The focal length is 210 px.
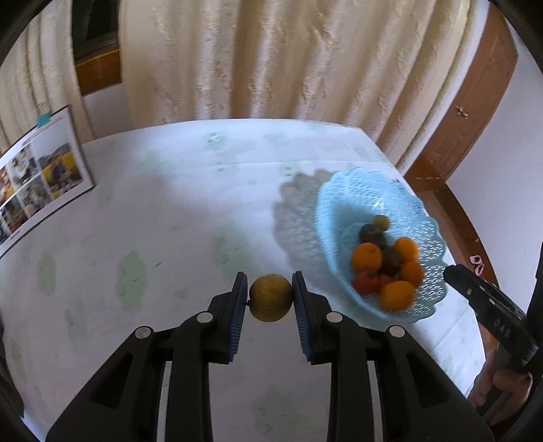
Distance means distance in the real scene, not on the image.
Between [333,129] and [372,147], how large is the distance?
10.5 centimetres

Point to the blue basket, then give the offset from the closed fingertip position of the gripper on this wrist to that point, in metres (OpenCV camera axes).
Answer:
(343, 197), offset (0.103, -0.072, 0.144)

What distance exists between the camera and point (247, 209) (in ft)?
0.873

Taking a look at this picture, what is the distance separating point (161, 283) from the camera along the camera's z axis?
194 mm

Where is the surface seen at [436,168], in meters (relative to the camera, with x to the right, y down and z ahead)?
(1.542, -0.511, 1.409)

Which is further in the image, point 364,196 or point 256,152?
point 256,152

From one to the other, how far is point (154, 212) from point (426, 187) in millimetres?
2283

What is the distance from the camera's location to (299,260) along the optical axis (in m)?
0.239

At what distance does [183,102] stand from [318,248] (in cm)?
50.6

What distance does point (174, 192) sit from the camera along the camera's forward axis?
26.1 centimetres

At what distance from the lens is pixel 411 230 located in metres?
0.270

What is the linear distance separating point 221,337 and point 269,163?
0.956 ft

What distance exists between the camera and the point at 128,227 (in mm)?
221

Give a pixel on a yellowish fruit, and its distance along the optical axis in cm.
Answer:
[270, 298], 10.5 cm

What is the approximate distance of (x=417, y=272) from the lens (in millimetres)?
207

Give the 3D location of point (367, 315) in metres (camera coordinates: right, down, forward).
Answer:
(0.116, 0.108, 0.210)

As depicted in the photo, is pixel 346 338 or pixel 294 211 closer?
pixel 346 338

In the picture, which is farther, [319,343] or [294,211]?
[294,211]

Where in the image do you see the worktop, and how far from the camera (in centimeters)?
(163, 204), 24.8 centimeters

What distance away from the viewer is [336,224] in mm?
264
